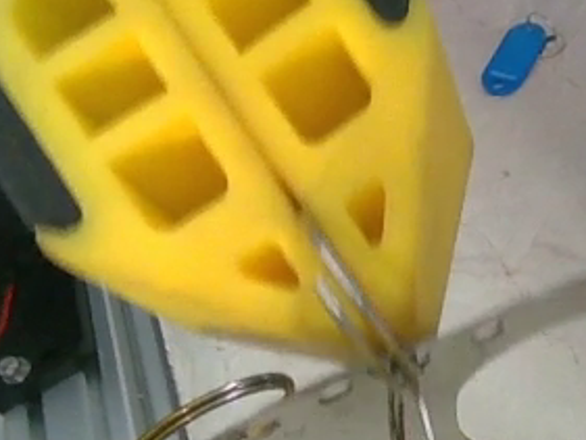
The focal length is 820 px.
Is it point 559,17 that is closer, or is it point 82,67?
point 82,67

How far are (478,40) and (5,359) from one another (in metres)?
0.282

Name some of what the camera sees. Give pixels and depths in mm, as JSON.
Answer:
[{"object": "blue key", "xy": [514, 59], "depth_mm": 401}]

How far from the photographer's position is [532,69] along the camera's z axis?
1.316 ft

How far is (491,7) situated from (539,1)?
27 mm

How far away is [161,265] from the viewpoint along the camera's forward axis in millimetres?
93

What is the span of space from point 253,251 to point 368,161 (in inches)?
0.62

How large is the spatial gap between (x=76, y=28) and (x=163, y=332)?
0.307m

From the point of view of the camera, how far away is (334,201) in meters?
0.090

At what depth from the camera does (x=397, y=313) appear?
8.9 centimetres

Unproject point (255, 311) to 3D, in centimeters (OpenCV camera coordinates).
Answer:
(-0.4, 1.0, 9.1)

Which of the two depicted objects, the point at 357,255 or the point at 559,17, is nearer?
the point at 357,255

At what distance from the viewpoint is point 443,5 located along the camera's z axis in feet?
1.514

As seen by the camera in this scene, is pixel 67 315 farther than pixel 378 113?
Yes

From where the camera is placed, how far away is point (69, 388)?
1.318 ft

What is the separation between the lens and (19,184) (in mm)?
96

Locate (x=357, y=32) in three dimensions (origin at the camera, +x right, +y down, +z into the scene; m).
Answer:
(0.007, -0.021, 0.092)

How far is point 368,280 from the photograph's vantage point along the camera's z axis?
90 millimetres
